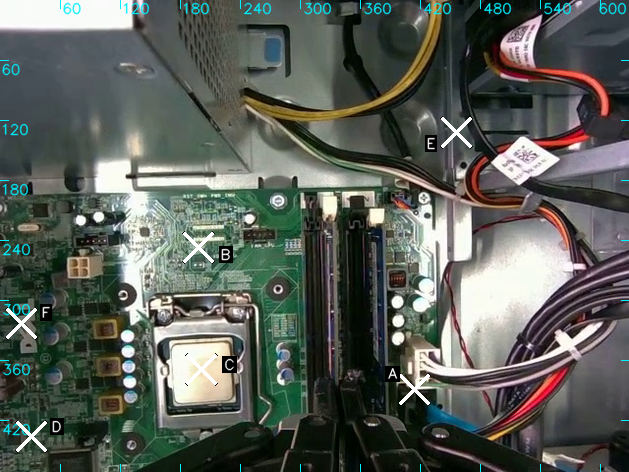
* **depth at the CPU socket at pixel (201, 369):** 0.187 m
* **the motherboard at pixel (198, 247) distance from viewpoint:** 0.190 m
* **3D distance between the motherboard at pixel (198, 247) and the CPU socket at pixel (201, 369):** 0.059 m
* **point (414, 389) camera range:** 0.187 m
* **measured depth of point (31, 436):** 0.189 m
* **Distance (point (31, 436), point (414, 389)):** 0.188 m
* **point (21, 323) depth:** 0.186 m
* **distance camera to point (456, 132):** 0.203 m
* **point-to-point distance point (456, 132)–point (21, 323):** 0.237 m
